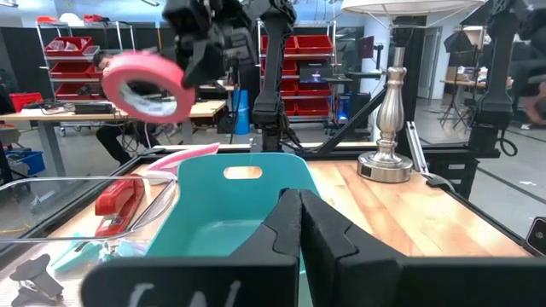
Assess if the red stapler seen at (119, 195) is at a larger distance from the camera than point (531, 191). no
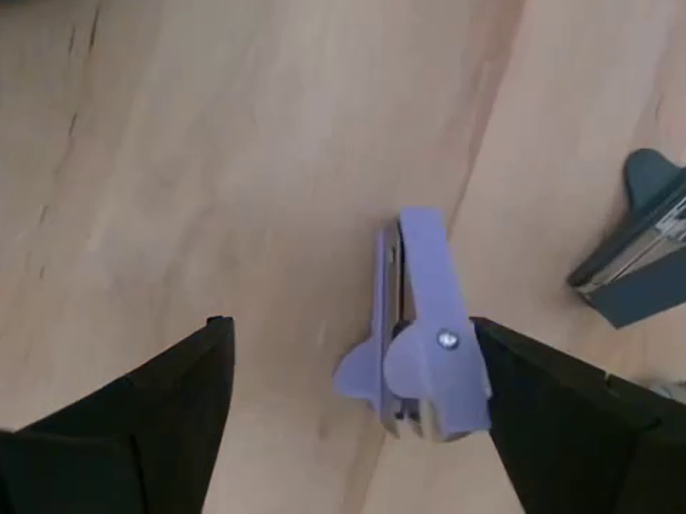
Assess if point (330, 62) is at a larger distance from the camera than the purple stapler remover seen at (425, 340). yes
